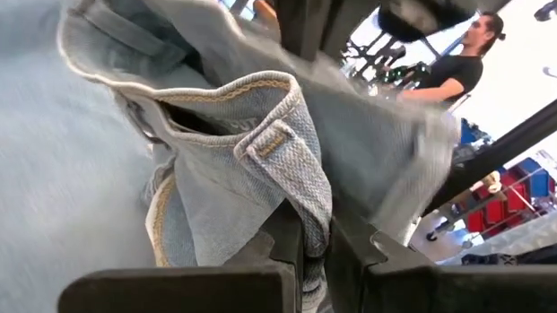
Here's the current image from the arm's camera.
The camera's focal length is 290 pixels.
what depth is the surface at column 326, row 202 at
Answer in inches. 3.5 in.
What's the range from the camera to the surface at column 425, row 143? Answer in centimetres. Maybe 9.8 cm.
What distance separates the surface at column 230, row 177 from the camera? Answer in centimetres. Somewhere near 11.3 cm.
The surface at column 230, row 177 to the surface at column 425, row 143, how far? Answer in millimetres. Around 72 mm.
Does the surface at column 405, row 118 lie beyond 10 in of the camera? no
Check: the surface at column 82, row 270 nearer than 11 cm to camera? no
